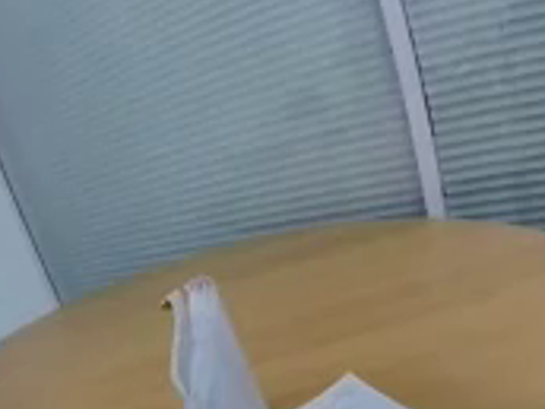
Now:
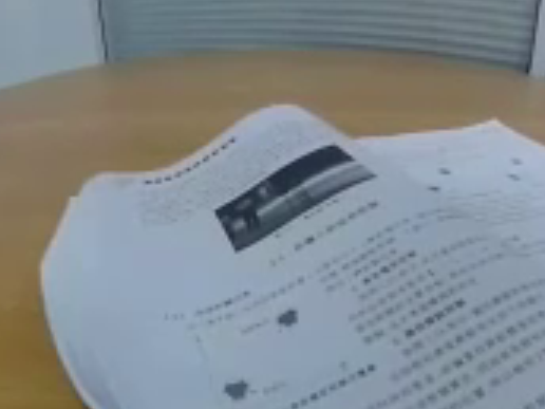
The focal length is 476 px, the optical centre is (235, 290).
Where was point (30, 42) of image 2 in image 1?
out of view
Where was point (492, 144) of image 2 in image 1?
out of view
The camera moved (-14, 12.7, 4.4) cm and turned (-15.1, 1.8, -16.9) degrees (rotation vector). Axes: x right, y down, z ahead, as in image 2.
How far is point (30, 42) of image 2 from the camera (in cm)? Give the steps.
Same point in image 1: out of view, so can't triangulate
Depth by eye ~ 115.8 cm
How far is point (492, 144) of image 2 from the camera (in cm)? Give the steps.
Same point in image 1: out of view, so can't triangulate
Depth by eye ~ 32.7 cm
